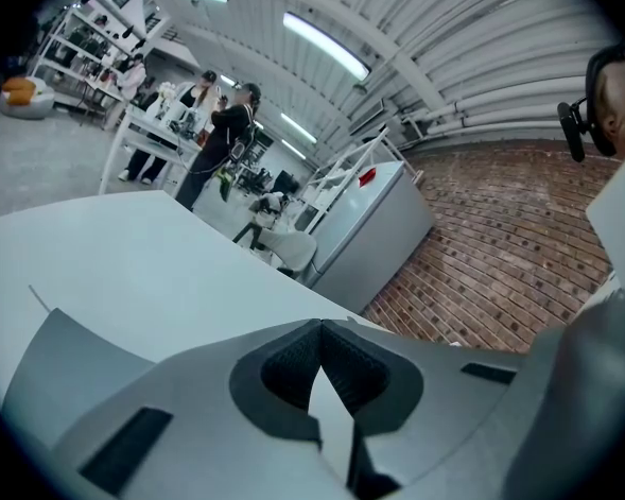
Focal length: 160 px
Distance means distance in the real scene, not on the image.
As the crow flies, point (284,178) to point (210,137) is 141.0 inches.
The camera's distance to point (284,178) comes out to 178.3 inches.
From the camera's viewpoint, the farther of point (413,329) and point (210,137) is point (210,137).
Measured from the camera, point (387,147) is 52.6 inches away.
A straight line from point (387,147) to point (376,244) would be 43.7 inches long.
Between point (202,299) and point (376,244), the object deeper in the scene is point (376,244).
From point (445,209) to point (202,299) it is 62.0 inches.
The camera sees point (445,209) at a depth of 41.9 inches.
